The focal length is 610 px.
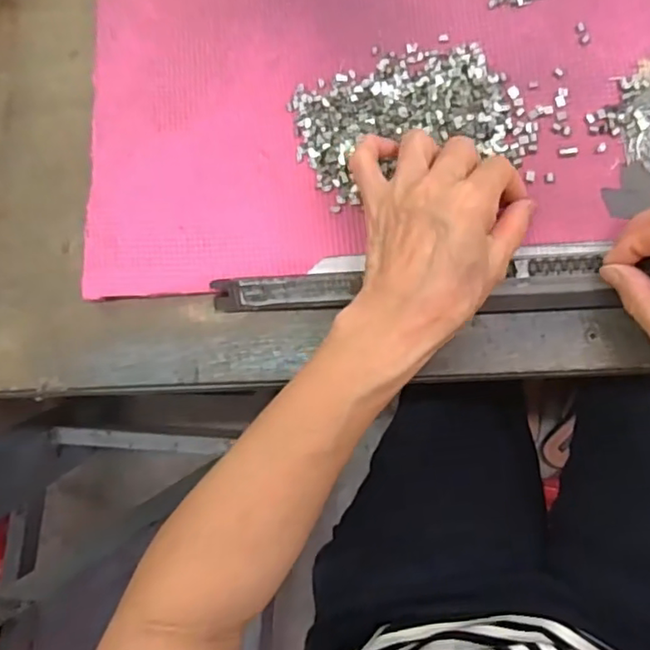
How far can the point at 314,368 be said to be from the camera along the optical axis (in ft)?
1.08

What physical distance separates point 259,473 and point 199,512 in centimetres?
3.9

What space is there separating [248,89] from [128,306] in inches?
6.54

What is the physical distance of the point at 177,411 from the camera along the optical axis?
3.780 feet

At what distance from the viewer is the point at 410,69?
39.1 cm

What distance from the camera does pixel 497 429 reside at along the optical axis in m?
0.56

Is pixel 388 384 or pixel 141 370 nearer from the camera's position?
pixel 388 384

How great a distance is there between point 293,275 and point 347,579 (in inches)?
11.66

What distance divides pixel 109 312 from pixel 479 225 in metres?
0.25

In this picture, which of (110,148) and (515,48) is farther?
(110,148)

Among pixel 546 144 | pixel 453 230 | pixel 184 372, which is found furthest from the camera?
pixel 184 372

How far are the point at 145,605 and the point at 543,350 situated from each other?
26.2 centimetres

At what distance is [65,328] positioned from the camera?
0.42 m

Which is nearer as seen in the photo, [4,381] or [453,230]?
[453,230]

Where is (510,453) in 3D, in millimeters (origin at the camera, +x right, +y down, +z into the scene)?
(176, 120, 558)

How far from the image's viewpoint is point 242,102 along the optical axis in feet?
1.35

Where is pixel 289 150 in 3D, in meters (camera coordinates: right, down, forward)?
(-0.022, -0.116, 0.404)

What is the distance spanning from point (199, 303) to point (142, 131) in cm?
12.4

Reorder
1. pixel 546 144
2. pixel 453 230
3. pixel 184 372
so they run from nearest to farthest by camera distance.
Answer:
pixel 453 230, pixel 546 144, pixel 184 372

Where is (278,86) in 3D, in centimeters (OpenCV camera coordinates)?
(-3.0, -16.2, 41.1)

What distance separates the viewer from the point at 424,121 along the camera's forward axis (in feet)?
1.23

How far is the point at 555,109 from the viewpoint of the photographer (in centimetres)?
36.9

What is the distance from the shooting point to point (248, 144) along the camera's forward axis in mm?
409
